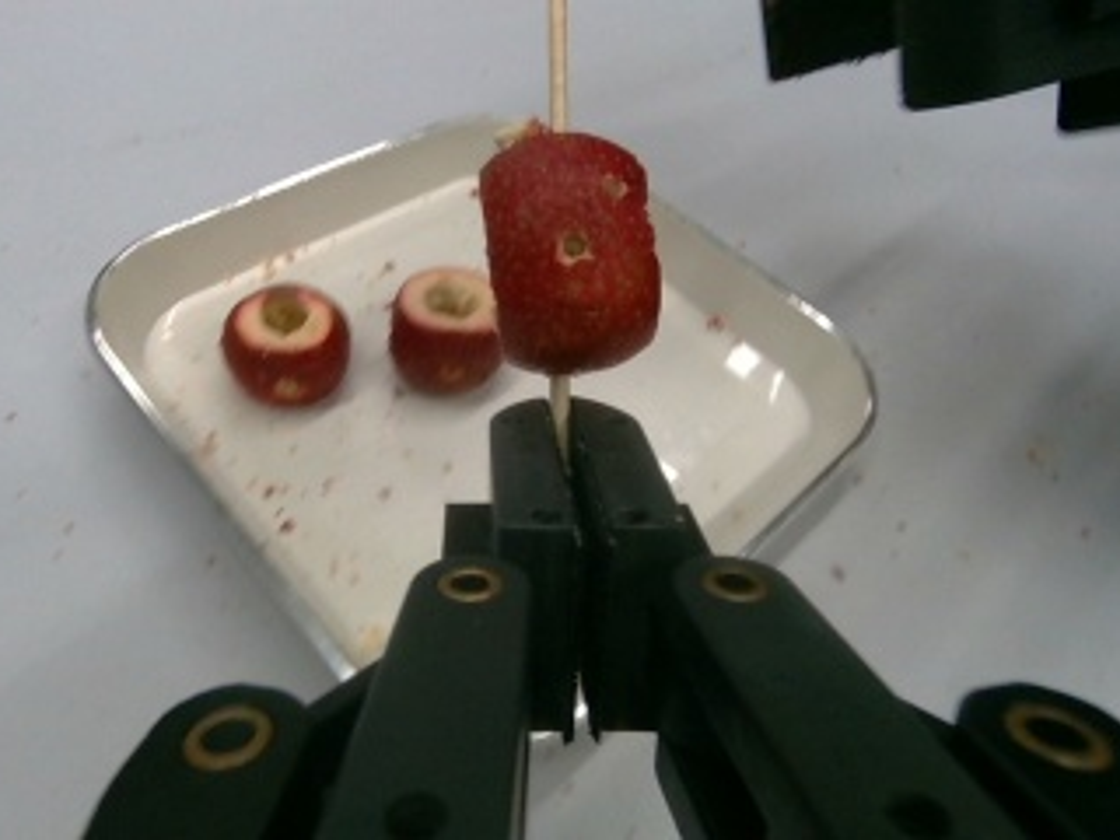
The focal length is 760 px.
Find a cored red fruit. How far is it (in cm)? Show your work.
Location: (565, 190)
Opposite edges: (554, 135), (590, 370)
Apparent size = √((590 - 554)² + (370 - 135)²) = 238 px
True size ≈ 2.7 cm
Distance = focal length · true size / apparent size = 760 · 2.7 / 238 = 8.6 cm
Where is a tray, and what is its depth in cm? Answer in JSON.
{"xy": [334, 477], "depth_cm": 17.0}
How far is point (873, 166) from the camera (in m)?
0.285
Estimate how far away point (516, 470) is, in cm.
8.6
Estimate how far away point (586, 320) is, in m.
0.084
